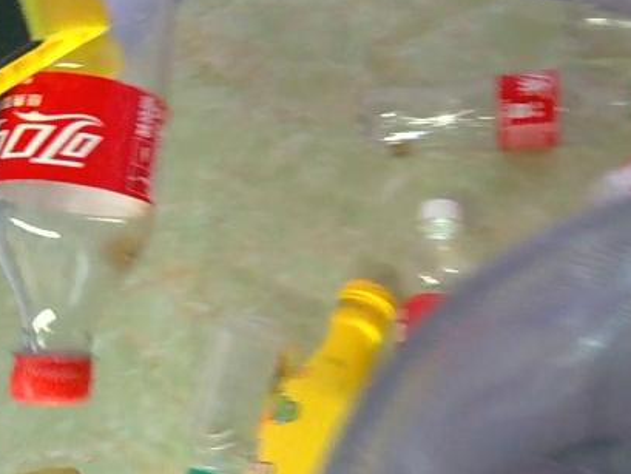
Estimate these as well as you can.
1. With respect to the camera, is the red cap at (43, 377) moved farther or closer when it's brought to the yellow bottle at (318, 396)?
farther
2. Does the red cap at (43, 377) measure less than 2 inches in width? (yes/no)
yes
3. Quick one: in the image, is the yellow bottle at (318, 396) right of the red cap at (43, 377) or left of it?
right
